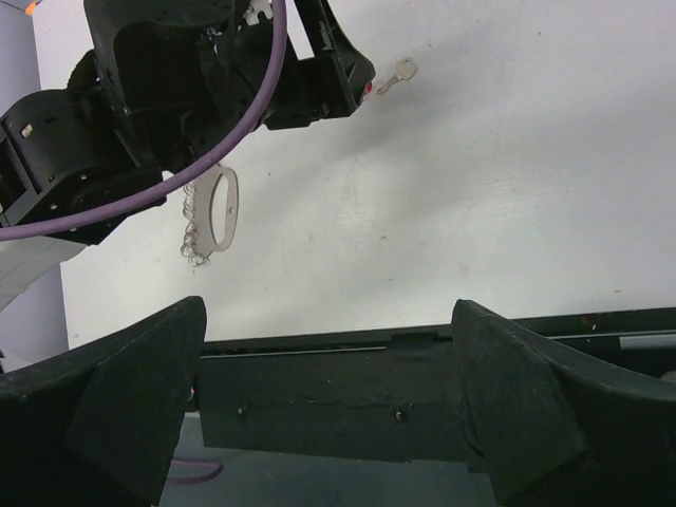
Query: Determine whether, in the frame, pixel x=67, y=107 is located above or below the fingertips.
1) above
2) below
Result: 1
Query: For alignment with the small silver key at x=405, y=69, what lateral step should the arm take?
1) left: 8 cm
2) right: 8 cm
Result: 2
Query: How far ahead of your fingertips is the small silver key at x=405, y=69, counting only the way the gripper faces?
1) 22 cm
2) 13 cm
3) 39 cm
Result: 3
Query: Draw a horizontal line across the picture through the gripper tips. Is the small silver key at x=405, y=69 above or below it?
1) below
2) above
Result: 2
